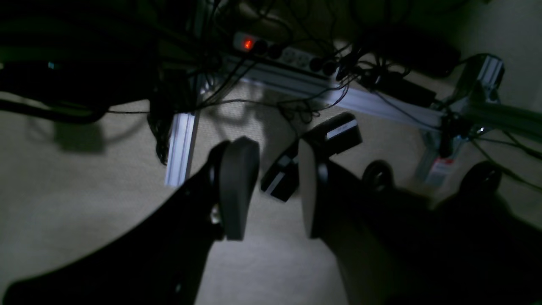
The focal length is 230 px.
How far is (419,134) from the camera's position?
88.5 cm

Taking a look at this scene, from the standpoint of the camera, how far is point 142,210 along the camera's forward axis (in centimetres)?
93.5

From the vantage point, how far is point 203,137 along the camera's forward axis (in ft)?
2.833

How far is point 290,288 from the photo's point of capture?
111.4cm

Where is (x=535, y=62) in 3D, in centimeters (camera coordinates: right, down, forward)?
(96.8, -33.1, 83.0)

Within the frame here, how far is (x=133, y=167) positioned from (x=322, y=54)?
81.3 centimetres

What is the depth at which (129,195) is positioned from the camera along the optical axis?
0.911m

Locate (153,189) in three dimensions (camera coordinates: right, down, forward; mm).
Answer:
(-465, 144, 911)

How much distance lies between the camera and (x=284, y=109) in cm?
84.7

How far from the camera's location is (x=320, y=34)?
2.604ft

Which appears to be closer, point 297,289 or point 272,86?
point 272,86

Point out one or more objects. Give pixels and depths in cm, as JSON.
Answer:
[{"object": "red light", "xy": [249, 43], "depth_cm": 75.5}, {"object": "aluminium frame rail", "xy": [359, 99], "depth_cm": 80.7}]

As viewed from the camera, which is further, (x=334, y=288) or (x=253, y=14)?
(x=334, y=288)

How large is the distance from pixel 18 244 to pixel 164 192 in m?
0.666

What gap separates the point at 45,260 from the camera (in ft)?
3.206

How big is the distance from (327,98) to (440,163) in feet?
1.597

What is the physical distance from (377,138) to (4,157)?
4.514ft
